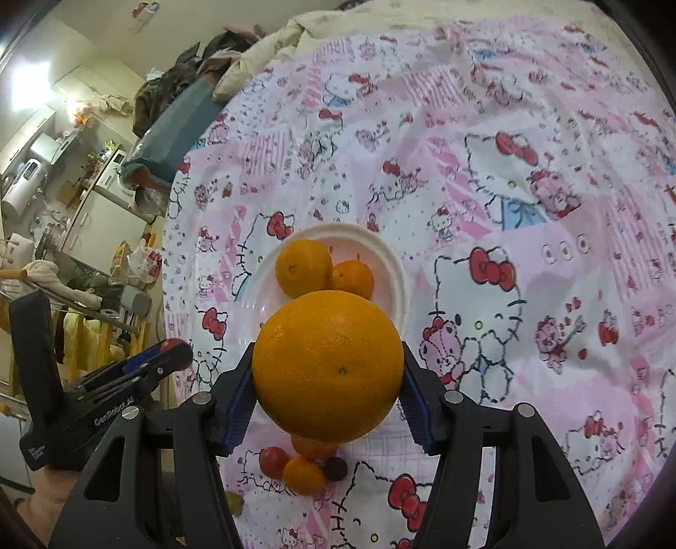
Which has the larger depth value, pixel <234, 321> or pixel <444, 263>?
pixel <234, 321>

Which has the larger depth value, pixel <276, 214> or pixel <463, 156>?
pixel <276, 214>

Which has the larger depth value, pixel <548, 333> or pixel <363, 403>?
pixel <548, 333>

How far is pixel <463, 156> away from pixel <276, 214>? A rough figure will do. Say it as you would aloud.
two hundred sixty millimetres

Range to pixel <309, 408>? A rough figure will do. Say it as you would aloud.
eighty-one millimetres

Taking depth into account, what's the distance between pixel <309, 408> and pixel <363, 403>? A rough figure will do. Say it as you would aloud.
eighteen millimetres

Q: distance between pixel <444, 263> and pixel <548, 333>? A rough figure will do. Say it as you would aloud.
one hundred seventeen millimetres

